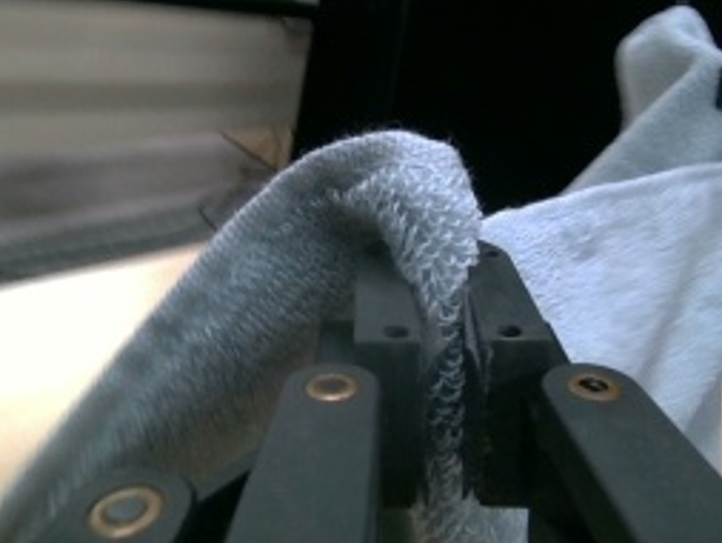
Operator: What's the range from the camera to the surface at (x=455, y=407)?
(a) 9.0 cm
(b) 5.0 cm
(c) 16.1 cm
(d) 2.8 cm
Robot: a
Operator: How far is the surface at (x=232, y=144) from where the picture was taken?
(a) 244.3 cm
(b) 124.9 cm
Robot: a
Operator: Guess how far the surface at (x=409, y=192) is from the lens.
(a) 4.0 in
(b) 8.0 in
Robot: a
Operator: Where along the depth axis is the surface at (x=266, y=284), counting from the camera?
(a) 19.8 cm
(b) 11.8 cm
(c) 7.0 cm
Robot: b
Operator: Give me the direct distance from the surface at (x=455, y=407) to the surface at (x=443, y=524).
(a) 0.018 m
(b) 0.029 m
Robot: a
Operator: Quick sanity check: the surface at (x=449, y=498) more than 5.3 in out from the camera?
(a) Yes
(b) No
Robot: b
